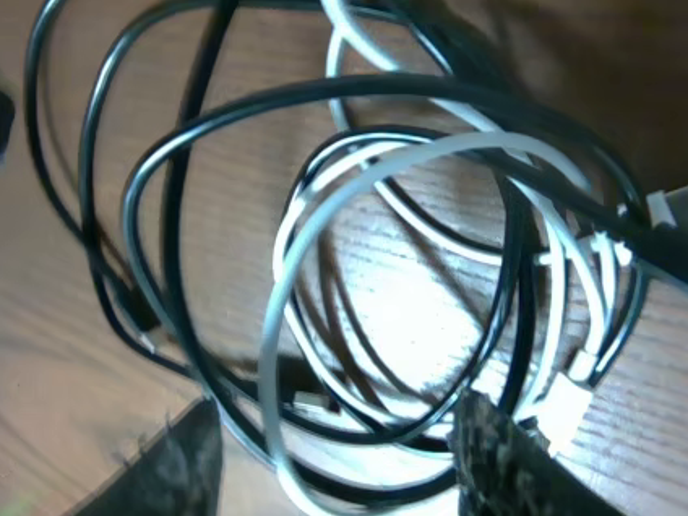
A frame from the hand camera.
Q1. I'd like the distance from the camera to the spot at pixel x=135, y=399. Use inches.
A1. 8.6 in

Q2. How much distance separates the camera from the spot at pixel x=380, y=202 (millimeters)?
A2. 150 mm

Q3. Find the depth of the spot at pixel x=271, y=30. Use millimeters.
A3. 150 mm

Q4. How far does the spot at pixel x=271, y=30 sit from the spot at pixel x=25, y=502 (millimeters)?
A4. 286 mm

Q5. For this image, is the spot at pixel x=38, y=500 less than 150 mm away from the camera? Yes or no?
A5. No

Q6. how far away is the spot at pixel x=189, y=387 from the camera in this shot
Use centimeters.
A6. 20.3 cm

